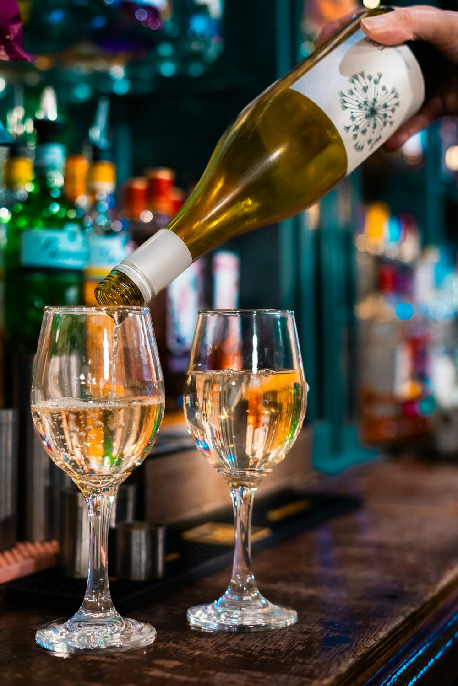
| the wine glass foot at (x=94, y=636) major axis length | 7.2 cm |
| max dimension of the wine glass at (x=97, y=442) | 20.5 cm |
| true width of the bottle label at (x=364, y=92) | 9.1 cm |
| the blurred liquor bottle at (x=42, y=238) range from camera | 103.0 cm |
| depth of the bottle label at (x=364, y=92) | 85.5 cm |
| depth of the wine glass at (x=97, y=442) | 74.3 cm |
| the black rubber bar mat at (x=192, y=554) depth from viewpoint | 97.2 cm |
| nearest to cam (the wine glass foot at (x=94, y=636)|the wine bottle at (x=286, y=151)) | the wine glass foot |
